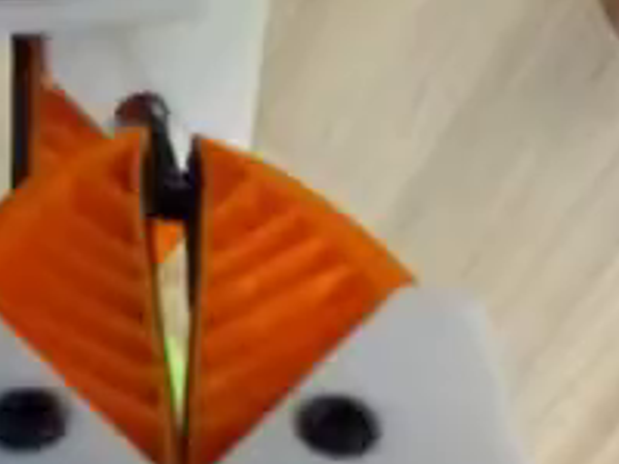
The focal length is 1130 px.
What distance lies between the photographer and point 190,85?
21.3 cm

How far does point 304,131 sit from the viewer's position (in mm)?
452

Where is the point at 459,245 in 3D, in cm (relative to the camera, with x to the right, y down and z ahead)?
(6.6, 0.5, 52.5)

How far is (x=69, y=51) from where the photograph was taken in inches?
7.99

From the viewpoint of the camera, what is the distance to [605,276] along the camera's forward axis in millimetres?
577

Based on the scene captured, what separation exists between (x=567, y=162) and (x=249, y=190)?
1.342 ft

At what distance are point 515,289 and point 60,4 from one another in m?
0.400

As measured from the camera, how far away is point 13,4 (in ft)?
0.603

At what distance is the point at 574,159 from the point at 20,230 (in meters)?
0.426

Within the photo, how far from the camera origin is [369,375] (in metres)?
0.104

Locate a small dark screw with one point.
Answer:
(140, 125)

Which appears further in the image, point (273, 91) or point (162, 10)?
point (273, 91)

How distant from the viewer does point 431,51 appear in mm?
453

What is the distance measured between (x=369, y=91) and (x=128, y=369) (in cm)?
35.5

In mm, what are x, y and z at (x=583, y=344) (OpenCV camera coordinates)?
(135, 56, 602)

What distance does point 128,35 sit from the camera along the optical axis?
0.672ft

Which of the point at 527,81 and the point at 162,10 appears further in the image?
the point at 527,81
